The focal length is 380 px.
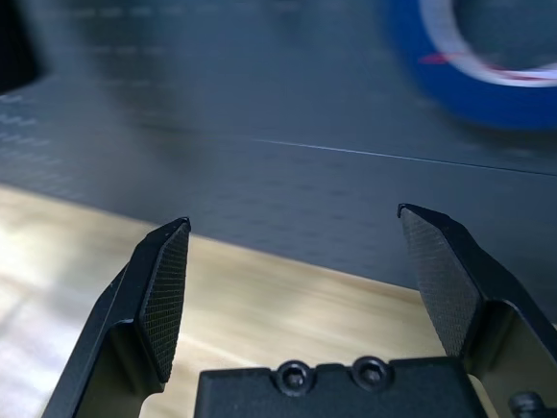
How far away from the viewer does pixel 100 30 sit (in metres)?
0.265

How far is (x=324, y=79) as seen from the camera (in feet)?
0.740

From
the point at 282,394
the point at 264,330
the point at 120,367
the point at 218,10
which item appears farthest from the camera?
the point at 264,330

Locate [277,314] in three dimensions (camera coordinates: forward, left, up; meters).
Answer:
(0.304, 0.001, -0.085)

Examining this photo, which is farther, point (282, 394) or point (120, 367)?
point (120, 367)

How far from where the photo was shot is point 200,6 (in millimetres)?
224

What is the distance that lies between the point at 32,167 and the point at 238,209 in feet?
0.935

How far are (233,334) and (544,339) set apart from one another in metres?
0.249

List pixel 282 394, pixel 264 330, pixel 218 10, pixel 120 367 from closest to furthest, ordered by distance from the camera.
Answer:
pixel 282 394 → pixel 120 367 → pixel 218 10 → pixel 264 330

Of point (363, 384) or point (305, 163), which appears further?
point (305, 163)

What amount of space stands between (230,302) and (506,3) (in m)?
0.267

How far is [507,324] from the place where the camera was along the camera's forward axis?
3.14 inches

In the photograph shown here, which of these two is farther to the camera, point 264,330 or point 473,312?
point 264,330

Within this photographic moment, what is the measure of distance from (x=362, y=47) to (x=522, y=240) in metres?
0.165

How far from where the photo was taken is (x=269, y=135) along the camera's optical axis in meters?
0.269

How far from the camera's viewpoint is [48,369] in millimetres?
303

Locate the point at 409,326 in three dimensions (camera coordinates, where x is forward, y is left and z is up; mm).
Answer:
(288, -99, -89)

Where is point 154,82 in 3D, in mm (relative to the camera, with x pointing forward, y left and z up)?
(278, 92, 94)

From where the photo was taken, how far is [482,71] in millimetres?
178

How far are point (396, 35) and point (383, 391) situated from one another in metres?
0.169

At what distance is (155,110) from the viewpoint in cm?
29.8

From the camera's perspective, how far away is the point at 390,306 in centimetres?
30.1

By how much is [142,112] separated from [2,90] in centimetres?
10.5
